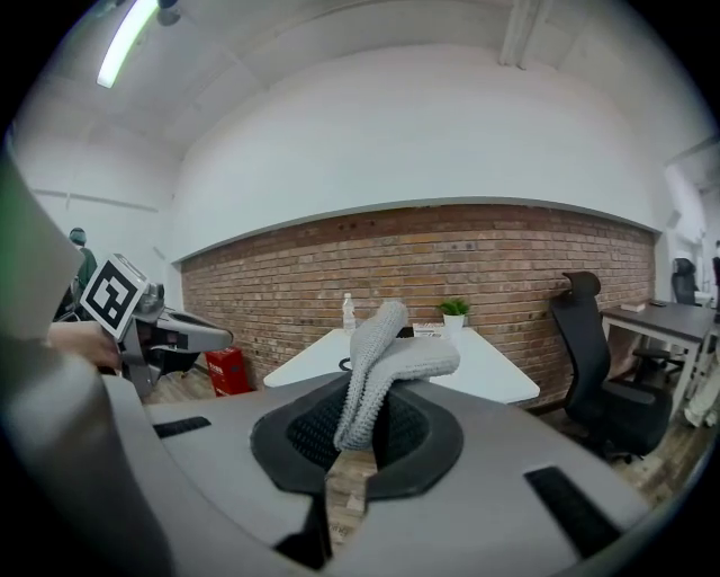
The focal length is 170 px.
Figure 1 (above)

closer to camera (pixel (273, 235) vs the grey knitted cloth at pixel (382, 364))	grey knitted cloth at pixel (382, 364)
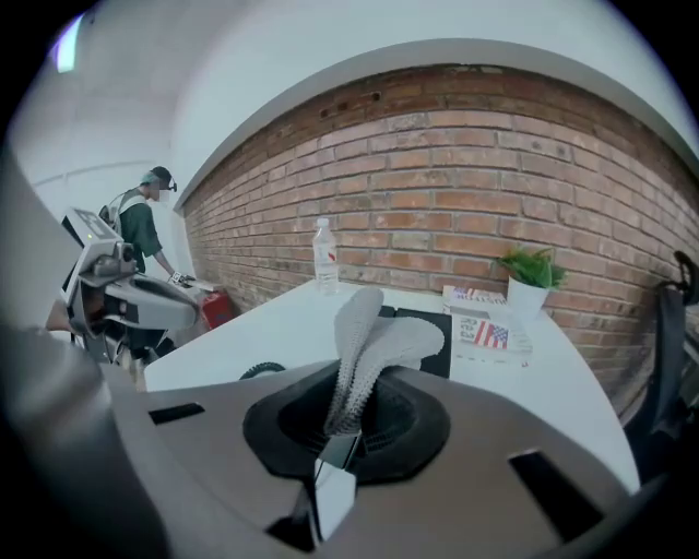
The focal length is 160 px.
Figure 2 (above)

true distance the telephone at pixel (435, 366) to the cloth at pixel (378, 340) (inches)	4.0
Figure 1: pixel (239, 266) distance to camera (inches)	49.9
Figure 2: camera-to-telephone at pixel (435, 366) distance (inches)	5.9
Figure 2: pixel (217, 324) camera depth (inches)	40.9
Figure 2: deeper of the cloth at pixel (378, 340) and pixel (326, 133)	pixel (326, 133)
